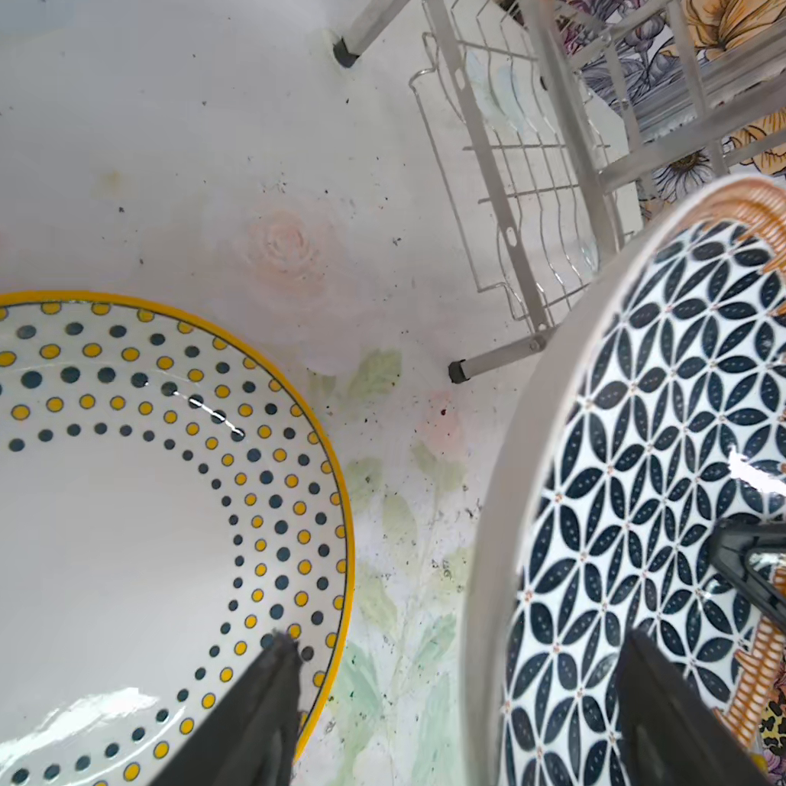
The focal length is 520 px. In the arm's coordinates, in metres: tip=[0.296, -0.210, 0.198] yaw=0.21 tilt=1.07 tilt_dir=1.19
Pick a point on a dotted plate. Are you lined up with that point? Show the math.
Dotted plate: at (50, 497)
Going straight down, the gripper lands at: (457, 669)
Error right in the picture ≈ -0.040 m
Error up in the picture ≈ 0.042 m
Picture right, in the arm's axes = (cos(yaw), sin(yaw)) = (cos(0.21), sin(0.21)) = (0.978, 0.208)
Picture up, in the arm's axes = (-sin(yaw), cos(yaw)) = (-0.208, 0.978)
Move = error right × picture right + error up × picture up = -0.040 × (0.978, 0.208) + 0.042 × (-0.208, 0.978) = (-0.048, 0.033) m
New position = tip + move = (0.296, -0.210) + (-0.048, 0.033) = (0.248, -0.177) m
Length of the move = √((-0.048)² + 0.033²) = 0.058 m
Lined up (within 0.02 m)? 0.058 ≥ 0.02, so no
